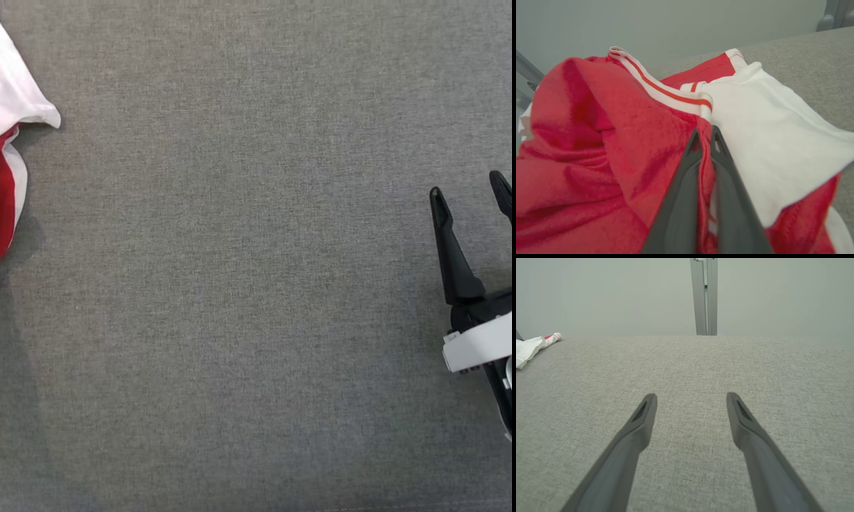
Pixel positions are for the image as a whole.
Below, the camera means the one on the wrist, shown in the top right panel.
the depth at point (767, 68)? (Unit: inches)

6.8 inches.

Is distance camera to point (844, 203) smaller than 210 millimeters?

Yes.

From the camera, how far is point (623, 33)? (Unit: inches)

20.3 inches.

